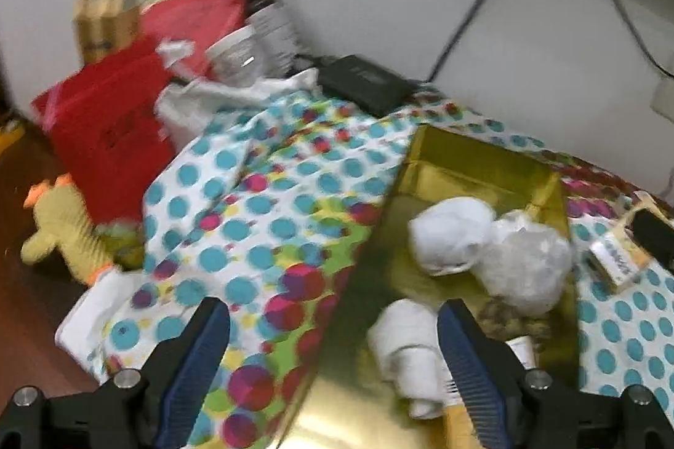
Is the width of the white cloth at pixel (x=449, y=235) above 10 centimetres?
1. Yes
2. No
2
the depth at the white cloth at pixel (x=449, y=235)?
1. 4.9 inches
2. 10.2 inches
2
